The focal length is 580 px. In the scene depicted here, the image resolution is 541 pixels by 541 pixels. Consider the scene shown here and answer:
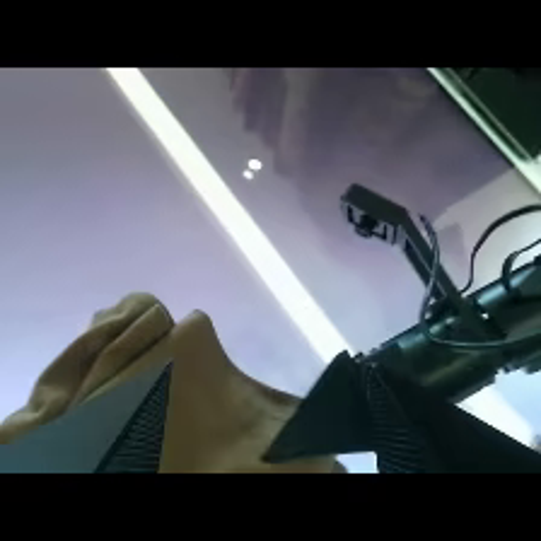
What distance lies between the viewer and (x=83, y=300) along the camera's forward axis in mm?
400

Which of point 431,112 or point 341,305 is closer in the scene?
point 341,305

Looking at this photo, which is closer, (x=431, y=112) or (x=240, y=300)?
(x=240, y=300)

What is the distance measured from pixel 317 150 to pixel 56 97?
0.822 feet

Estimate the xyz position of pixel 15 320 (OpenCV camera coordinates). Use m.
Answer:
(-0.153, 0.026, 0.375)

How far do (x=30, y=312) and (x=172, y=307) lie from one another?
9.8 centimetres

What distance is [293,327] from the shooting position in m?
0.46

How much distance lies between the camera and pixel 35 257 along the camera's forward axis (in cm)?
40.5

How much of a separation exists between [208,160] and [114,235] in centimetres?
12.8

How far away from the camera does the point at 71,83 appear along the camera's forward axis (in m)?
0.51

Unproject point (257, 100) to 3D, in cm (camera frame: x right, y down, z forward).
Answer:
(0.5, -18.3, 59.1)

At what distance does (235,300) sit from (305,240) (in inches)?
4.00

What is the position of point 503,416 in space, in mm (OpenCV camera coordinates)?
(213, 116, 493)

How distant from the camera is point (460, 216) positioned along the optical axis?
23.93 inches

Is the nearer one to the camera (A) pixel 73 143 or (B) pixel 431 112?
(A) pixel 73 143

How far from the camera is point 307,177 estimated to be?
559 millimetres

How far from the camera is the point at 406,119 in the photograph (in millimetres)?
660

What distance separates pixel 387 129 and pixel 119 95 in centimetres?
29.3

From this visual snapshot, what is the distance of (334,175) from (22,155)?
288mm

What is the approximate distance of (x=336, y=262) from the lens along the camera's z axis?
0.51 metres

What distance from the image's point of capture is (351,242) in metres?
0.53
